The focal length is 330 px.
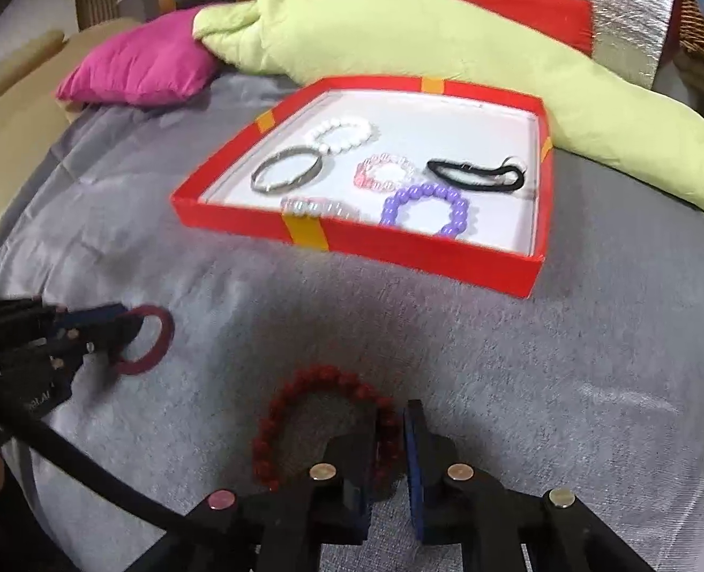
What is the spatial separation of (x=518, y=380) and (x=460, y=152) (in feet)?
0.636

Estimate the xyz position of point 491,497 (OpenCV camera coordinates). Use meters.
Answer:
(0.032, 0.049, 0.060)

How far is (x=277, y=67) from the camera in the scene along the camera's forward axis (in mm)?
396

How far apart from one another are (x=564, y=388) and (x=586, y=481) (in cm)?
4.6

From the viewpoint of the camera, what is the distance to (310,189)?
239mm

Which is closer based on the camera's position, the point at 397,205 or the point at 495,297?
the point at 495,297

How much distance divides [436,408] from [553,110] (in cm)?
33.3

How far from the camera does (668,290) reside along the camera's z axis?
15.8 cm

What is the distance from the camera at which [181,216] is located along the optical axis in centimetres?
23.6

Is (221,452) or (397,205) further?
(397,205)

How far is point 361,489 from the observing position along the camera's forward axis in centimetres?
7.0

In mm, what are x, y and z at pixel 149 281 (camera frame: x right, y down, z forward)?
(-143, -7, 202)

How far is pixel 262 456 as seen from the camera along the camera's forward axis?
120mm

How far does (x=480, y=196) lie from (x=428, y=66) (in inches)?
8.64

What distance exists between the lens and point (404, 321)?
15.9 cm

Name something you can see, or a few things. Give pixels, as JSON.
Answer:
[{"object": "red bead bracelet", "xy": [285, 411]}]

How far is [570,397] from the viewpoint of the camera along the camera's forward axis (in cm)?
12.2

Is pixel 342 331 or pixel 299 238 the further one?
pixel 299 238
